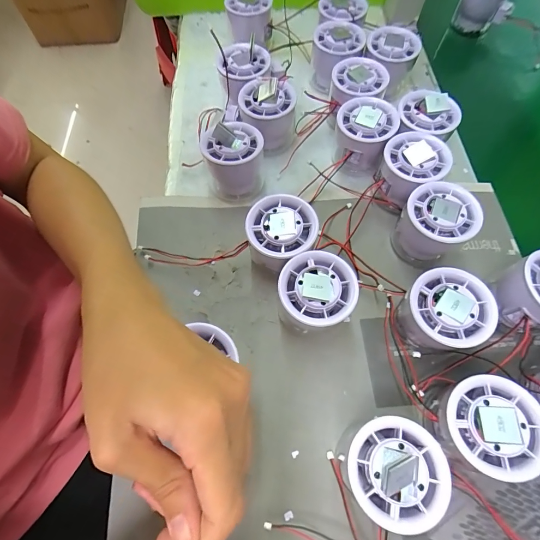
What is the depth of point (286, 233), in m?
0.257
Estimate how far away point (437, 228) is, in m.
0.260
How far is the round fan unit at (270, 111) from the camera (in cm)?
34.4
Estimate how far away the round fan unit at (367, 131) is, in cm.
33.0
